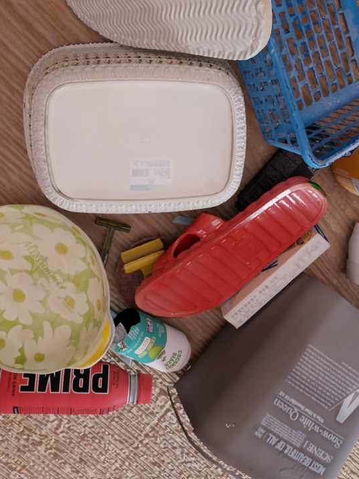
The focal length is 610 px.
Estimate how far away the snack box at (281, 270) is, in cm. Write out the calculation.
Edge pixels: (225, 319), (325, 235)
True span across the line of sight ≈ 15.7 cm
Span in pixels = √((325 − 225)² + (319 − 235)²) = 131 px
Depth = focal length × true span ÷ span in pixels = 610 × 15.7 ÷ 131 = 73.1 cm
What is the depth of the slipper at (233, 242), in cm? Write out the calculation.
Edge pixels: (146, 313), (304, 178)
True span across the line of sight ≈ 23.9 cm
Span in pixels = √((304 − 146)² + (313 − 178)²) = 208 px
Depth = focal length × true span ÷ span in pixels = 610 × 23.9 ÷ 208 = 70.1 cm
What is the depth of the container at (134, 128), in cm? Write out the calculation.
Edge pixels: (23, 128), (245, 128)
True span across the line of sight ≈ 23.5 cm
Span in pixels = 245 − 23 = 222 px
Depth = focal length × true span ÷ span in pixels = 610 × 23.5 ÷ 222 = 64.6 cm
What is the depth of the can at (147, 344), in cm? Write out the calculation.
Edge pixels: (113, 319), (190, 356)
True span across the line of sight ≈ 10.4 cm
Span in pixels = √((190 − 113)² + (356 − 319)²) = 85 px
Depth = focal length × true span ÷ span in pixels = 610 × 10.4 ÷ 85 = 74.6 cm
